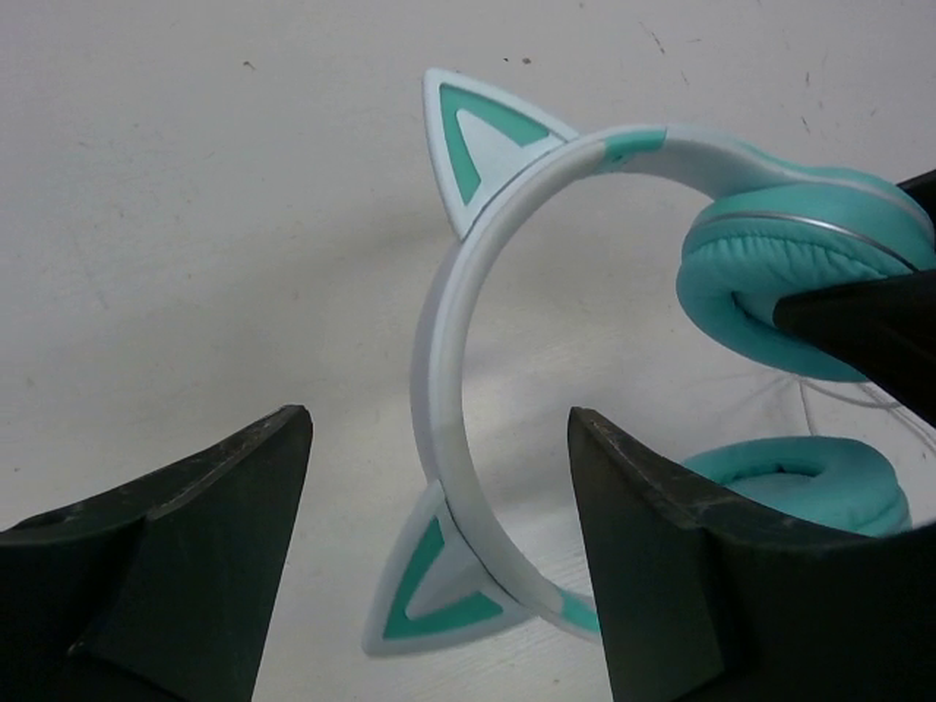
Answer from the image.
Which edge of the image, right or left, is the headphones closer to than the gripper is?
Right.
If a tape measure were stretched from the headphones to the pointed cat ear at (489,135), which way would it unroll in the image, left or right?
Left.
